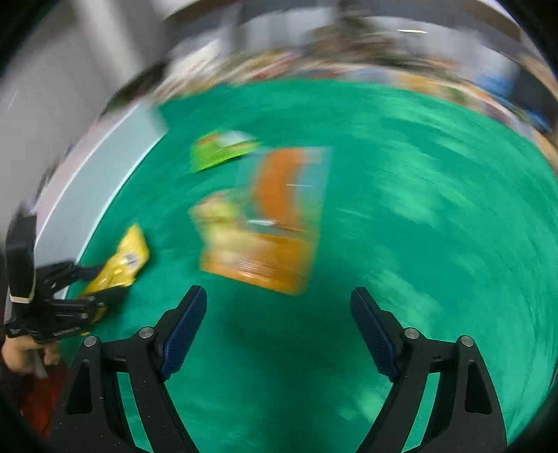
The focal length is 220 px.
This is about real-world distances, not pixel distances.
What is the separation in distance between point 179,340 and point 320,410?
0.126 metres

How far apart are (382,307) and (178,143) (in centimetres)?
40.9

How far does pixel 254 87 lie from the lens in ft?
1.394

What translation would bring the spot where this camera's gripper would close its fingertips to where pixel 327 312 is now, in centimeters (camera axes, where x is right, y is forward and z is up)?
(4.0, 3.1, -2.9)

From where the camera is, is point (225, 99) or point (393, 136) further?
point (225, 99)

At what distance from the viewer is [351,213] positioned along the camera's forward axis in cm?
20.2

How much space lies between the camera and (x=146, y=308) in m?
0.194

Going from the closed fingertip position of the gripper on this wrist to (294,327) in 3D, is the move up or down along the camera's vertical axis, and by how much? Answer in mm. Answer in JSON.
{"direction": "down", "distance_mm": 41}

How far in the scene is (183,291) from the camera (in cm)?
19.7

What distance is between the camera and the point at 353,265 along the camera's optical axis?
176 millimetres

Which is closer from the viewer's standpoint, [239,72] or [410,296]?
[410,296]

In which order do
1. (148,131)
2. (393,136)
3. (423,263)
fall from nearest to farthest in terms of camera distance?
(423,263), (393,136), (148,131)

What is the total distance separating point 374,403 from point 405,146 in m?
0.290

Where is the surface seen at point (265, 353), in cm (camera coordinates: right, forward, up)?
(-0.9, 15.3, -9.8)

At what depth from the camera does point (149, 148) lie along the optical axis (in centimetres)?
37.4

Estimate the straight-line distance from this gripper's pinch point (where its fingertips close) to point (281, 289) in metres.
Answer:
0.051

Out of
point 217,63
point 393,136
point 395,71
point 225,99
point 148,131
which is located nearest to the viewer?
point 393,136

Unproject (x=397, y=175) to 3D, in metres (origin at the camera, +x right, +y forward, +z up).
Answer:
(0.138, 0.214, 0.064)

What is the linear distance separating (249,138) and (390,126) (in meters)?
0.213

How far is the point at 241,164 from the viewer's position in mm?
273

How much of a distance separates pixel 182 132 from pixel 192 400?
0.445m

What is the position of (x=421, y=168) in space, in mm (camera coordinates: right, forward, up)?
(177, 212, 76)

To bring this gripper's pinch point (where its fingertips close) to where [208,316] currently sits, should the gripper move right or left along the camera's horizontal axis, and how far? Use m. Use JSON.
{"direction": "left", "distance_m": 0.064}

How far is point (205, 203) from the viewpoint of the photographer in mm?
226

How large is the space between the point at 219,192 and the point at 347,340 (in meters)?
0.212

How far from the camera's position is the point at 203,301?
0.109 m

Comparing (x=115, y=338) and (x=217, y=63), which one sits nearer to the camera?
(x=115, y=338)
